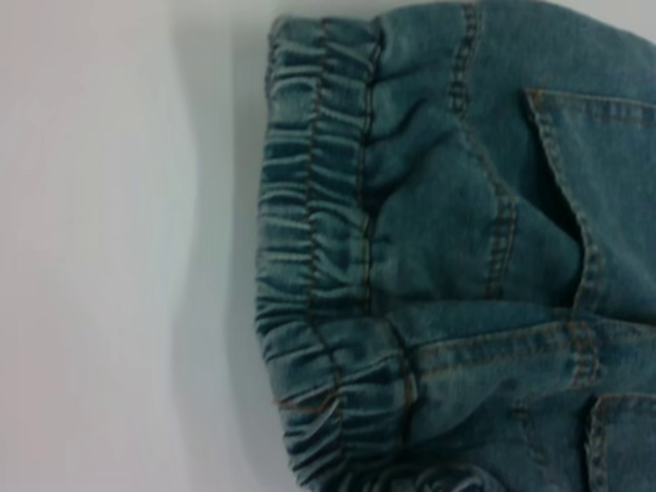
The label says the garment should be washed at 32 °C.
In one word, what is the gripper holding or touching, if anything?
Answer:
Nothing
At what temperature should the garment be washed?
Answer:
32 °C
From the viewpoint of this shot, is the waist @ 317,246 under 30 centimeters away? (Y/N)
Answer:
Y
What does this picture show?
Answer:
A blue denim garment with an elasticated waist and pockets lies on a plain white surface.
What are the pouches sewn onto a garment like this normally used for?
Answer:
Holding small items
